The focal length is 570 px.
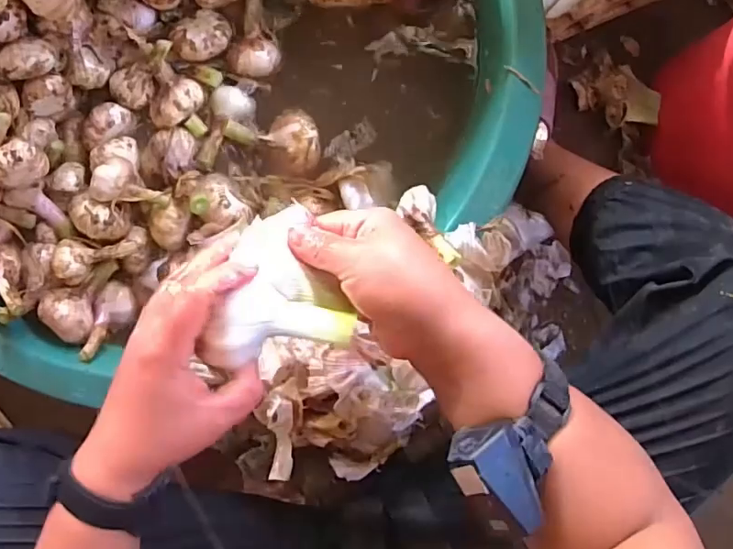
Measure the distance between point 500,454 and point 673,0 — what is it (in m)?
0.77

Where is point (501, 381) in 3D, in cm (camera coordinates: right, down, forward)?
(7.7, 5.8, 30.2)

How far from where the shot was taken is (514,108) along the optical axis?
47.0cm

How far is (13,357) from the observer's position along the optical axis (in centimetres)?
43.6

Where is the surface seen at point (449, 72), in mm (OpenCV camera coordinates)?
(89, -188, 520)

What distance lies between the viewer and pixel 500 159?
0.47 metres

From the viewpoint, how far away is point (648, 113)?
65.5cm

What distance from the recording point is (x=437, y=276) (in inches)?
12.26

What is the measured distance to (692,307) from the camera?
1.208ft

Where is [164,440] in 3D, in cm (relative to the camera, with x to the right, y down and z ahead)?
(-10.3, 9.2, 28.2)

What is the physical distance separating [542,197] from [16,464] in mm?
537

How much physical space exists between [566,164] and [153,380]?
442 millimetres

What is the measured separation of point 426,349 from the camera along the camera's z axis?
0.31m

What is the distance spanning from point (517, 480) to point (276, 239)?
0.20 m

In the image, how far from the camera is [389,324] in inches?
12.43

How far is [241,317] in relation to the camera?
300 mm
